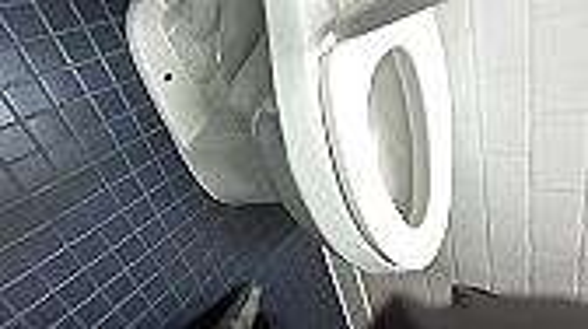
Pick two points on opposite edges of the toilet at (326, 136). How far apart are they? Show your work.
Real size ≈ 54.2 cm
Edges: (173, 136), (449, 136)
Apparent size = 449 - 173 = 276 px
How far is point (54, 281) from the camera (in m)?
0.53
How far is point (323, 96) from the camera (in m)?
0.34
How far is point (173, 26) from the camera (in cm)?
62.2
